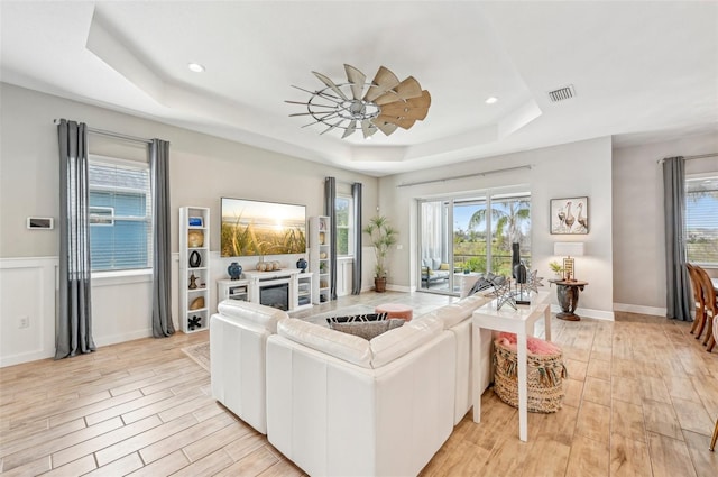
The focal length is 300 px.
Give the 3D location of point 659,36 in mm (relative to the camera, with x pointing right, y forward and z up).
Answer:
(2458, 2482, 1654)

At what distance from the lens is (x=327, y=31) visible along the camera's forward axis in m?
2.77

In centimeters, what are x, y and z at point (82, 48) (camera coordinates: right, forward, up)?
(-242, 265, 166)

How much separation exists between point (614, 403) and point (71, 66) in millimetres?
5713

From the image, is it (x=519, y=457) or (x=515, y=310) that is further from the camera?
(x=515, y=310)

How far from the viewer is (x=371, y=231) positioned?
25.7 ft

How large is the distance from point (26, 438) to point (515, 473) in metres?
3.19

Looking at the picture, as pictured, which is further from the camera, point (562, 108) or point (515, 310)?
point (562, 108)

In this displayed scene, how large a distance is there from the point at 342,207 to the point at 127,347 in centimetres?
473

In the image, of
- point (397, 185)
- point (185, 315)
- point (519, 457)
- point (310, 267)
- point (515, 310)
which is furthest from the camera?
point (397, 185)

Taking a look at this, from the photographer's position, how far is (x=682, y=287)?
189 inches

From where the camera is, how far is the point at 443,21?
8.64ft

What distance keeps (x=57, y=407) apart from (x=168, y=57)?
11.0 feet

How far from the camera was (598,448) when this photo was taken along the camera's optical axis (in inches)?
76.6

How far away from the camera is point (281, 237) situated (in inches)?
223

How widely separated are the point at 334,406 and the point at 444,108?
168 inches

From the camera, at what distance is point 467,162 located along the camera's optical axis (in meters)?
6.48

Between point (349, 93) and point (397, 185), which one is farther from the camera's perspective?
point (397, 185)

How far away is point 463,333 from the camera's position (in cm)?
218

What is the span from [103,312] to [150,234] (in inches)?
44.6

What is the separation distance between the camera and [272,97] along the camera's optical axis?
4.05 meters

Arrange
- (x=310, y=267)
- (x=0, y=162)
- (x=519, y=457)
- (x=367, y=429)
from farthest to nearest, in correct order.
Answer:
(x=310, y=267) > (x=0, y=162) > (x=519, y=457) > (x=367, y=429)

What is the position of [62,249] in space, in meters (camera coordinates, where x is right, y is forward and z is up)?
(-3.36, 3.43, -0.13)
